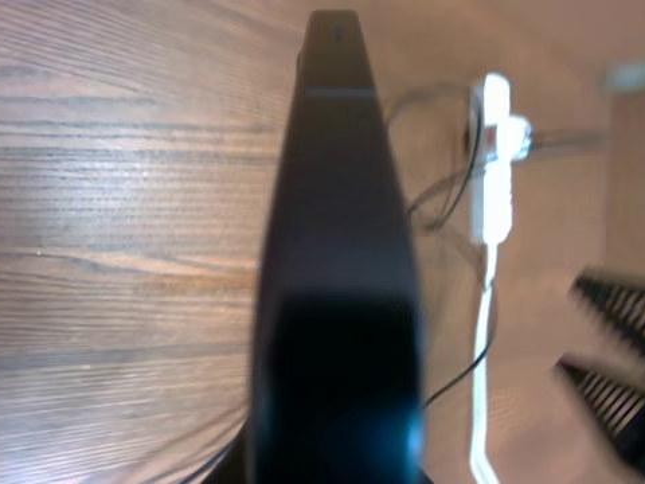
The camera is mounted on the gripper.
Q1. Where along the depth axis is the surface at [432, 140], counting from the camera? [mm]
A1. It's about 536 mm away.

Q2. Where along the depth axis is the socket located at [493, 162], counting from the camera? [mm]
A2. It's about 560 mm away.

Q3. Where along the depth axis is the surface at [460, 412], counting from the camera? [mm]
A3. It's about 590 mm away.

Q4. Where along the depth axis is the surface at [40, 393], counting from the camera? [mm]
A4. It's about 288 mm away.

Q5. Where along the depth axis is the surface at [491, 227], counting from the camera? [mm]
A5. It's about 580 mm away.

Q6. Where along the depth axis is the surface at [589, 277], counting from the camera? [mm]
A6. It's about 280 mm away.

